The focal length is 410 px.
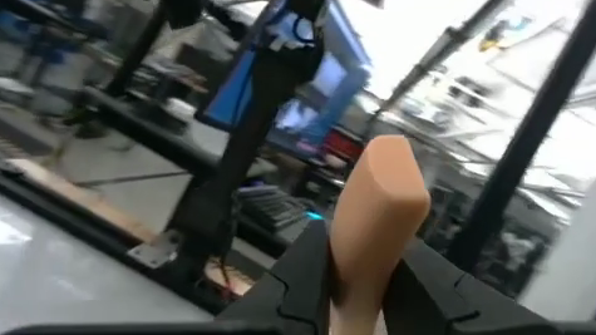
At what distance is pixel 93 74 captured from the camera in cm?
441.9

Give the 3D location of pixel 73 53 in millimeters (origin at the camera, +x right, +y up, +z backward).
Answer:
(-2348, 1197, -4349)

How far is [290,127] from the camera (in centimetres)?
122.6

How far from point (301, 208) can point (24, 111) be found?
365.1 centimetres

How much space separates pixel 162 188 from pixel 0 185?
10.630 ft

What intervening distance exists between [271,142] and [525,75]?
153.61 inches

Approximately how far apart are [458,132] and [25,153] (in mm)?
4193

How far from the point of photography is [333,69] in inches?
48.01

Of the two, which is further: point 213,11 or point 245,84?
point 213,11

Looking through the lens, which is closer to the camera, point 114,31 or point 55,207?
point 55,207

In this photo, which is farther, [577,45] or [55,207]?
[55,207]

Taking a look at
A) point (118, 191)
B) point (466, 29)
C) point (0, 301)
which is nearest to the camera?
point (0, 301)

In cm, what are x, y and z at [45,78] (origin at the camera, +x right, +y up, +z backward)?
(-262.2, 92.8, -433.3)

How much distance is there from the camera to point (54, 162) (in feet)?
10.28

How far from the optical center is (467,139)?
462.9 centimetres

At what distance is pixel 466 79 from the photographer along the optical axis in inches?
177.25

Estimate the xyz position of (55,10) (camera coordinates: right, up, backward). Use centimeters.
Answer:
(-235.6, 152.9, -404.7)

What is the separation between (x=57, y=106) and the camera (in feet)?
13.71

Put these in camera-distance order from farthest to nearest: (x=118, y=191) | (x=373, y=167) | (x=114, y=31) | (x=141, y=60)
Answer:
(x=114, y=31) > (x=118, y=191) > (x=141, y=60) > (x=373, y=167)

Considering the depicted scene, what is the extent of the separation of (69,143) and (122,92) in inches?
118.79

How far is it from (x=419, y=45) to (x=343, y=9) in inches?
123.72

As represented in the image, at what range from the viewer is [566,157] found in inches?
143.69

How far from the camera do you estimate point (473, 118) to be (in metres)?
4.57
